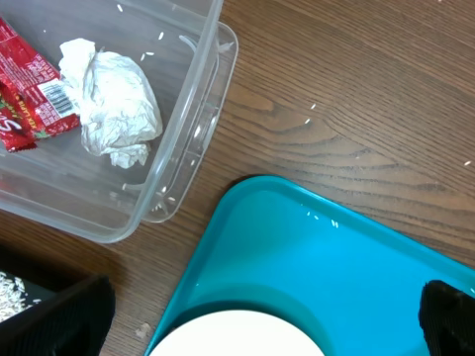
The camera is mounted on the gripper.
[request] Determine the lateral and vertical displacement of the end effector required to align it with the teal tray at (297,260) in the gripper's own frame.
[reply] 0.028 m right, 0.132 m down
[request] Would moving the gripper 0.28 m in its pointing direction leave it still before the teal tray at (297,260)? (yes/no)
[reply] No
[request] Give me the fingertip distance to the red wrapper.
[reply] 0.268 m
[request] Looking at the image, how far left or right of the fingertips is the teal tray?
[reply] 0.028 m right
